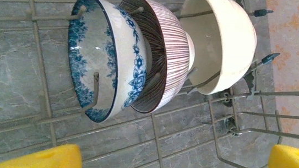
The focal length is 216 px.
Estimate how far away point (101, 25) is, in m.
0.231
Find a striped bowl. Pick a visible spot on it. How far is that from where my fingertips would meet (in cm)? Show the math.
Where the fingertips would meet: pixel (175, 155), depth ~ 9.3 cm
Striped bowl: pixel (162, 54), depth ~ 17.8 cm
Ahead = object depth - fingertip depth = 17.8 - 9.3 = 8.5 cm
Right of the fingertips ~ -1.1 cm
Down from the fingertips ~ -5.2 cm
Total distance = sqrt(ahead**2 + right**2 + down**2) = sqrt(8.5**2 + (-1.1)**2 + (-5.2)**2) = 10.0 cm
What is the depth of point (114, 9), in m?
0.173
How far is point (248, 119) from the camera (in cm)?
38.8
